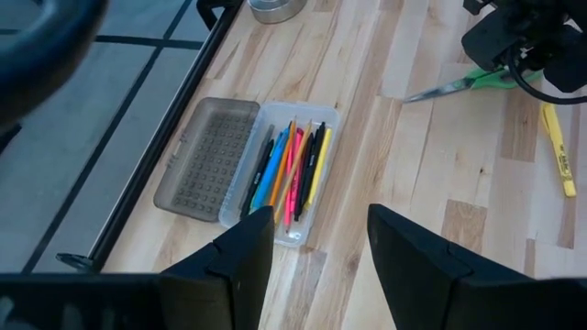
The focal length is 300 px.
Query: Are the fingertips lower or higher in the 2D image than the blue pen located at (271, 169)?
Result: Lower
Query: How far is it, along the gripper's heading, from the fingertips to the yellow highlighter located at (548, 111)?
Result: Approx. 29.6 cm
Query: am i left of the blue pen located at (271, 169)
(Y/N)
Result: N
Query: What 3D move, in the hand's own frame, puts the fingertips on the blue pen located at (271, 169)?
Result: 4.8 cm to the left; 10.3 cm down; 33.5 cm forward
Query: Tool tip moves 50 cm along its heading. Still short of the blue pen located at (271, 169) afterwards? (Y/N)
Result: N
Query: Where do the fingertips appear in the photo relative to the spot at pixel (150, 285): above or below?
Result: Above
